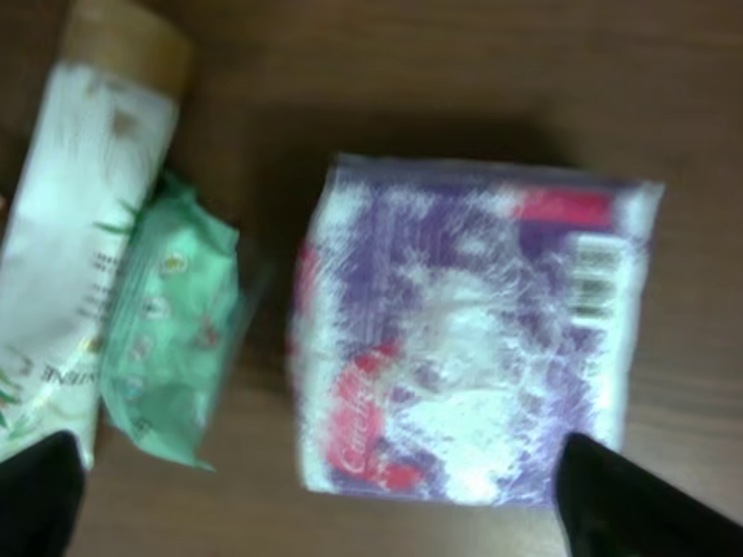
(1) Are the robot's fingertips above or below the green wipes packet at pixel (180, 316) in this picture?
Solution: below
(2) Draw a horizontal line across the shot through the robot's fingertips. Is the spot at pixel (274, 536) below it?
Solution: yes
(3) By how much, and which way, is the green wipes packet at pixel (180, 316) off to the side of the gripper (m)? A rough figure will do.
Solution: 0.05 to the left
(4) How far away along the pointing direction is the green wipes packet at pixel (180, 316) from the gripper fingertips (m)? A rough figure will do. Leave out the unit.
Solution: 0.10
